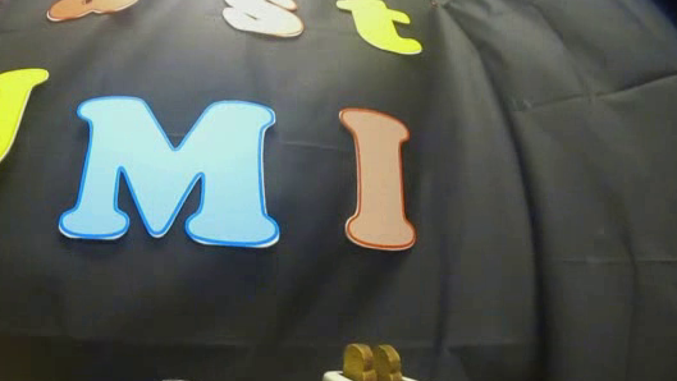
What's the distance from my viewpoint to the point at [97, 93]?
It's about 66.2 cm away.
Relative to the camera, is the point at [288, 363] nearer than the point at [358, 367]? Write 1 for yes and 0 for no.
0
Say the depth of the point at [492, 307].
77.0 cm.
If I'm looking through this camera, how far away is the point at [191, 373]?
52.6 cm from the camera.
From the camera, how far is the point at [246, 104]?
Approximately 74.8 cm.
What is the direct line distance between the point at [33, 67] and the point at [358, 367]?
86.8 cm
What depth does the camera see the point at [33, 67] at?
Roughly 65.1 cm from the viewpoint.
